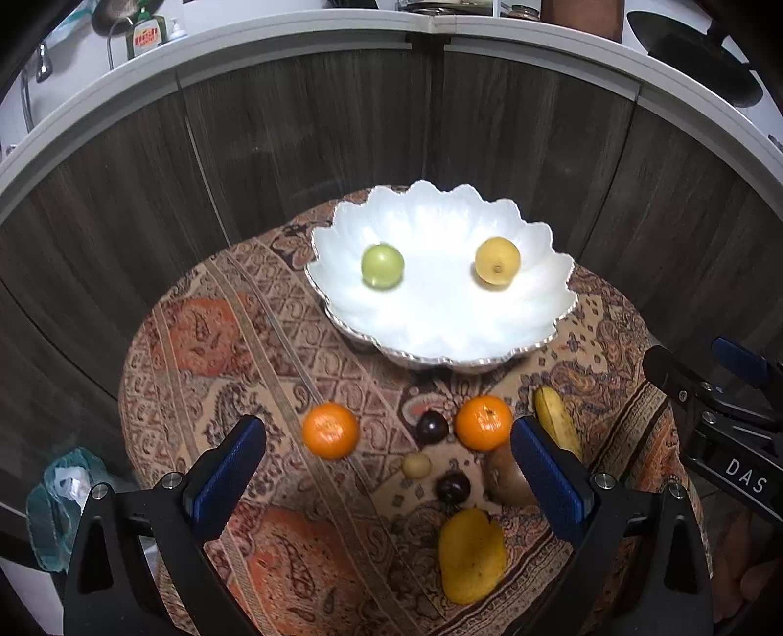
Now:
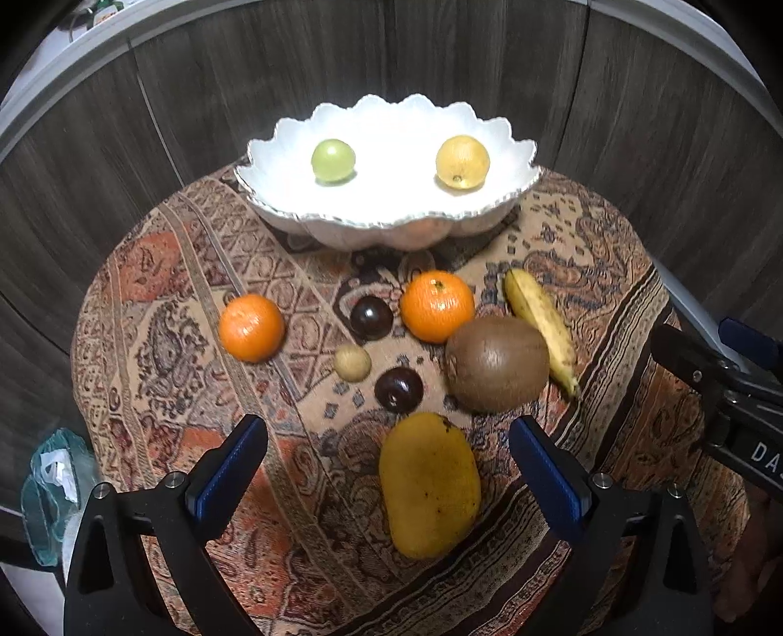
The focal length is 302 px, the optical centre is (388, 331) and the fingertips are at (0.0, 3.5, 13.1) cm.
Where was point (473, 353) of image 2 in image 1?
[512, 472]
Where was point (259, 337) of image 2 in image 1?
[341, 443]
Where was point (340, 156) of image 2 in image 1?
[390, 263]
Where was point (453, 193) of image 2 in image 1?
[489, 288]
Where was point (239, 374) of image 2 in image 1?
[317, 466]
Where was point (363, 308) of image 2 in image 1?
[427, 422]
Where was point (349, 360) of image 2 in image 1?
[418, 467]
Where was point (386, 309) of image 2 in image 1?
[443, 422]
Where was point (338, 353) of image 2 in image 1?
[408, 460]
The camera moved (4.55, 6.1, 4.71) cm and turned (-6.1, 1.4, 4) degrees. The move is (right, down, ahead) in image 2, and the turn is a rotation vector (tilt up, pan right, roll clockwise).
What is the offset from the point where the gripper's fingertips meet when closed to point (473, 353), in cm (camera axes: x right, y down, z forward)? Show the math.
Same point in image 1: (512, 472)
Lens distortion: too large to triangulate
Depth by eye ≈ 14.7 cm
Right of the camera ≈ 4.3 cm
Down from the camera ≈ 1.1 cm
Offset = (right, down, depth) − fingertips = (4.3, 1.1, 14.7) − (0.0, 3.5, 13.1) = (4.3, -2.4, 1.6) cm
Between the fingers? no
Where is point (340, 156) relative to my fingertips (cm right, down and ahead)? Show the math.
Same point in image 1: (390, 263)
Lens distortion: too large to triangulate
Depth by eye ≈ 25.6 cm
Right of the camera ≈ -4.7 cm
Down from the camera ≈ -17.1 cm
Offset = (right, down, depth) − fingertips = (-4.7, -17.1, 25.6) − (0.0, 3.5, 13.1) = (-4.7, -20.6, 12.5) cm
Between the fingers? no
